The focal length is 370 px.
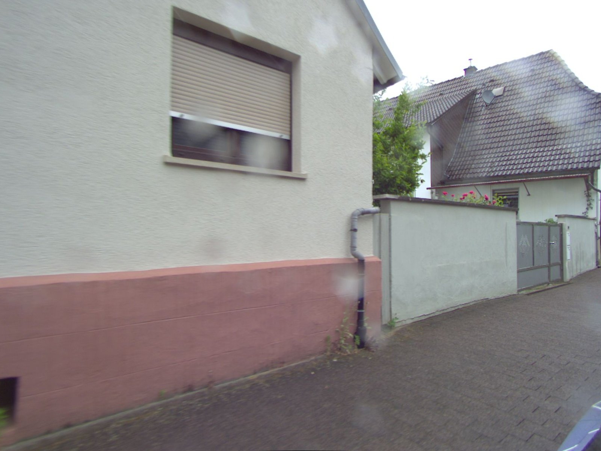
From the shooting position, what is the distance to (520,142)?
50.2 feet

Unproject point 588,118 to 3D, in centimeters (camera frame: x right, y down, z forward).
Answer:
(1093, -390, 1400)

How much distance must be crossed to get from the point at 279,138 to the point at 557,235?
9.42 metres

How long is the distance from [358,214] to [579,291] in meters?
6.80

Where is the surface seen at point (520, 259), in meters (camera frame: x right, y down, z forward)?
(4.99, 0.74, 8.40)

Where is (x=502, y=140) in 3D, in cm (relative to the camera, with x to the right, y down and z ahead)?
(869, -354, 1595)

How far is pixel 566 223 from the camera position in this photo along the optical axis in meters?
10.5

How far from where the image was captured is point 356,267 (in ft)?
14.9

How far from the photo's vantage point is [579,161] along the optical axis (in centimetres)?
1286

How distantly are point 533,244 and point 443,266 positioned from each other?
4.38m

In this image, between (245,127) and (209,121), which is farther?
(245,127)

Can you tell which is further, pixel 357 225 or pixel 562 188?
pixel 562 188

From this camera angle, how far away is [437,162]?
15.8 m

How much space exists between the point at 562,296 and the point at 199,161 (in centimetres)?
804

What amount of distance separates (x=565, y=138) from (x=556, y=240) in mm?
6370

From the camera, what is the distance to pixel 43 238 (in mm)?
2700

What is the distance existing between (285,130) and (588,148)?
13688 mm

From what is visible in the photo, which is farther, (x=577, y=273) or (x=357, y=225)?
(x=577, y=273)

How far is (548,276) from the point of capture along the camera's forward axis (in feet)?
30.8

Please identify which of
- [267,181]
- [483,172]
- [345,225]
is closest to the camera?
[267,181]

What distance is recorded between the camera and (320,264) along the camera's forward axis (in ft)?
13.7

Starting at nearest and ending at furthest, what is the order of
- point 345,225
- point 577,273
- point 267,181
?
1. point 267,181
2. point 345,225
3. point 577,273

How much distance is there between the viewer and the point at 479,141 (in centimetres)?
1664
